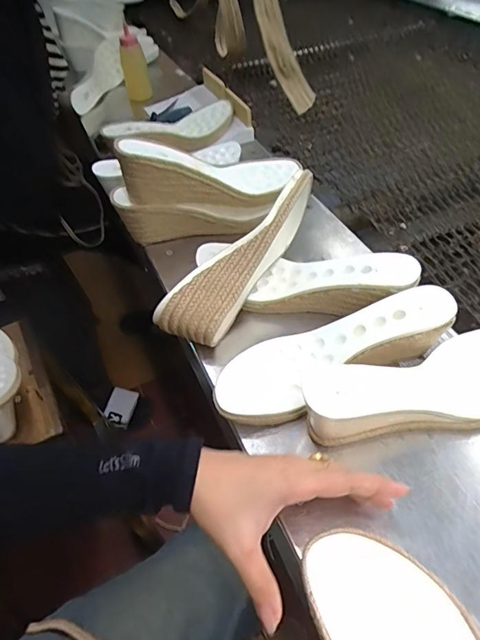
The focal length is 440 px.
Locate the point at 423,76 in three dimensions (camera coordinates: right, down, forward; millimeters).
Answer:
(405, -535, 964)

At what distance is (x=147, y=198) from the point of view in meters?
0.539

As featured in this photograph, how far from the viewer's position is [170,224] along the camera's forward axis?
0.570 m

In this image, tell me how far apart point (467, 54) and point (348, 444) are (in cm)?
106.9

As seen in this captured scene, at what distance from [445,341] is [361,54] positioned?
0.927 metres

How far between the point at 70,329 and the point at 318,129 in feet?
2.526

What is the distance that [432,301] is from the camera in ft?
1.361

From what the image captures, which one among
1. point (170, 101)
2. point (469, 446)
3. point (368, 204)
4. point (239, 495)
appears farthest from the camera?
point (170, 101)

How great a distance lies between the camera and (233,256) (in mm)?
463

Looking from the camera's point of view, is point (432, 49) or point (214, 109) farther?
point (432, 49)

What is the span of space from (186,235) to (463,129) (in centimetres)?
57.8

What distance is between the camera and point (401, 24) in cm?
118.1

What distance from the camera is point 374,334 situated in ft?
1.369

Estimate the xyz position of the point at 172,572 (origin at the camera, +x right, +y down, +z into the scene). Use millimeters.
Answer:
(-81, 303, 526)

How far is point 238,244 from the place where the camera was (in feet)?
1.531

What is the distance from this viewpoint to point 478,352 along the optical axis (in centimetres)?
42.2

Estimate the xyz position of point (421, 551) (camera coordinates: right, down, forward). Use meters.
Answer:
(0.138, 0.176, 0.334)

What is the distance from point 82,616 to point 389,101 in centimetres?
100.2

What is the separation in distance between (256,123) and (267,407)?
675 mm

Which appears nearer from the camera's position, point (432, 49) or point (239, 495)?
point (239, 495)

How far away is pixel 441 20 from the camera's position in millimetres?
1187

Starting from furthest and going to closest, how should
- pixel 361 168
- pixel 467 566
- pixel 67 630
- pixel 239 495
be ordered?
1. pixel 361 168
2. pixel 67 630
3. pixel 467 566
4. pixel 239 495
